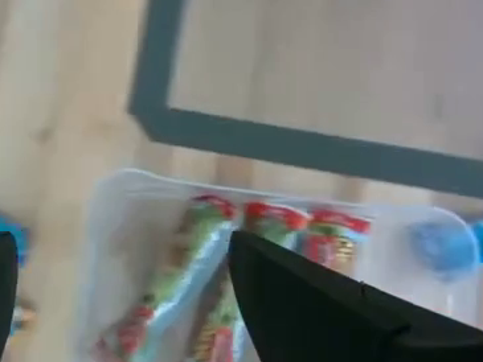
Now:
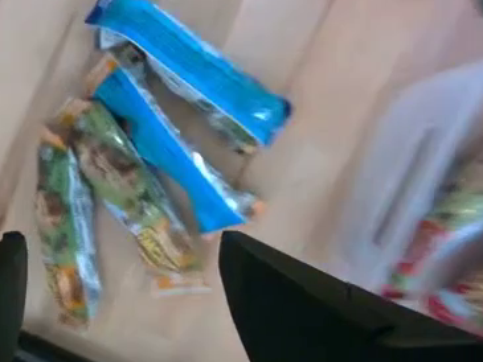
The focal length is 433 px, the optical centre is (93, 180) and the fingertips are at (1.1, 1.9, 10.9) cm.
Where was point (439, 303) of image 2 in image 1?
out of view
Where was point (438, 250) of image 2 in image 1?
[157, 326]
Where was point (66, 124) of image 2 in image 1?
out of view
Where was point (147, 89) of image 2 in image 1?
out of view
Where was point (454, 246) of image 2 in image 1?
[169, 320]
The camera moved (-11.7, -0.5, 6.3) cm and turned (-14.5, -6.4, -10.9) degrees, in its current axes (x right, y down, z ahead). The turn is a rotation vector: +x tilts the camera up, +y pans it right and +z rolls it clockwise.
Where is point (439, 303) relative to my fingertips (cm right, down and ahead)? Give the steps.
Match in image 1: out of view, so can't triangulate
Depth by eye ≈ 23.4 cm
Right of the camera ≈ 19.1 cm
Down from the camera ≈ 6.7 cm
Offset = (right, down, depth) - fingertips = (19.1, 6.7, 23.4) - (1.1, 1.9, 10.9) = (18.0, 4.8, 12.5) cm
Would closing now pinch that exact spot? no
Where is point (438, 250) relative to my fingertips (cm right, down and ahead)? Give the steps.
Match in image 1: (157, 326)
Lens distortion: small
Corrected for the turn = (157, 326) rotated by (14.5, 6.4, 10.9) degrees = (185, 227)
Disparity in x = 185 - 438 = -253 px
Pixels from centre = 185 - 93 = 92 px
Depth = (focal length * move right - pixels from centre * move ahead) / disparity = (433 * (-11.7) - 92 * 6.3) / (-253) = (-5066.1 - 579.6) / (-253) = -5645.7 / (-253) = 22.3 cm
Right of the camera ≈ 18.1 cm
Down from the camera ≈ 3.7 cm
Offset = (right, down, depth) - fingertips = (18.1, 3.7, 22.3) - (1.1, 1.9, 10.9) = (17.0, 1.8, 11.4) cm
Would closing now pinch that exact spot? no
